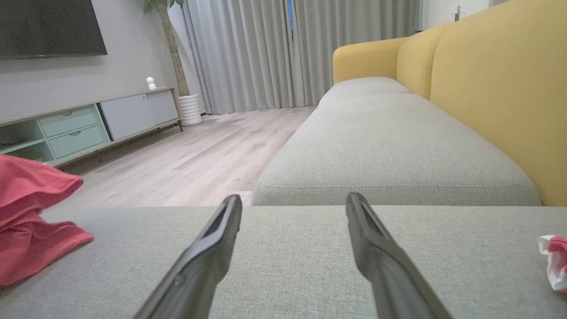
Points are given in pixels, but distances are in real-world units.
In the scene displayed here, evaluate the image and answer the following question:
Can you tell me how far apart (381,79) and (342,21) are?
147.9 cm

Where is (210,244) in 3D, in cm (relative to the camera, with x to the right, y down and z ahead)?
(-2.3, 2.7, 8.1)

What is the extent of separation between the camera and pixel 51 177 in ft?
1.126

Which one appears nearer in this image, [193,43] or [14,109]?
[14,109]

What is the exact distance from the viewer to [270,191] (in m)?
0.553

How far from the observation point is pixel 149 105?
258.5 cm

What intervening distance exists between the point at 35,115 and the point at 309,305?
87.86 inches

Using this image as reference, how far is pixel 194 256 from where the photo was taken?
7.6cm

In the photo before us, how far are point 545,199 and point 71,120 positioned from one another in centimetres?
250.9

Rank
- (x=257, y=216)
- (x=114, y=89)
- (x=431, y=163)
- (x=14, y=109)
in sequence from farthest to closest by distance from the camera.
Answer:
(x=114, y=89) → (x=14, y=109) → (x=431, y=163) → (x=257, y=216)

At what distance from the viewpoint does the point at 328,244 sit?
0.272 metres

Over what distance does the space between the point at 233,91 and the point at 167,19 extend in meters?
1.165

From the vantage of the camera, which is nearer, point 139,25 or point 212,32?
point 139,25

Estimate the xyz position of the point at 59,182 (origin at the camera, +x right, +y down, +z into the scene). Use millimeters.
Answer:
(-297, 30, 344)

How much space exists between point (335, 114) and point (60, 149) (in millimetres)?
1939

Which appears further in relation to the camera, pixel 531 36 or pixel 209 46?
pixel 209 46

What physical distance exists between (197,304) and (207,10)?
4.184 metres

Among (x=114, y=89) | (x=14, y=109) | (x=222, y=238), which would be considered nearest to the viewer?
(x=222, y=238)

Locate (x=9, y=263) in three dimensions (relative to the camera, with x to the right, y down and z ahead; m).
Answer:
(-0.303, 0.113, 0.272)

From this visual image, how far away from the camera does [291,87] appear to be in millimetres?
3664

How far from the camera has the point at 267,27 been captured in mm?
3502

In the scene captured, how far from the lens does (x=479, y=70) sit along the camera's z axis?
76.9cm

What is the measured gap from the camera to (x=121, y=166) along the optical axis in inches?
80.49
